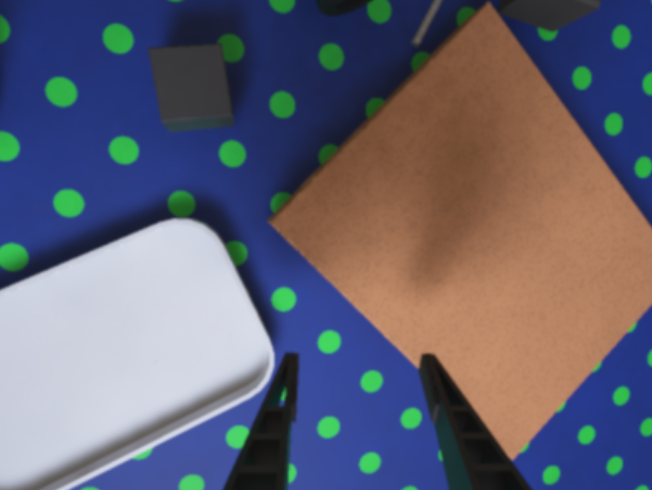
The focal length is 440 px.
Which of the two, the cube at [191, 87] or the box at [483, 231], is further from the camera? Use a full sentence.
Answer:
Of the two, the cube at [191, 87] and the box at [483, 231], the farther is the box.
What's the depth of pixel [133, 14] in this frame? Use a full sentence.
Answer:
The z-distance from the camera to pixel [133, 14] is 187 millimetres.
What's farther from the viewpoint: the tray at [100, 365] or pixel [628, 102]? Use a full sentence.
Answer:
Of the tray at [100, 365] and pixel [628, 102], the one with the larger depth is pixel [628, 102].
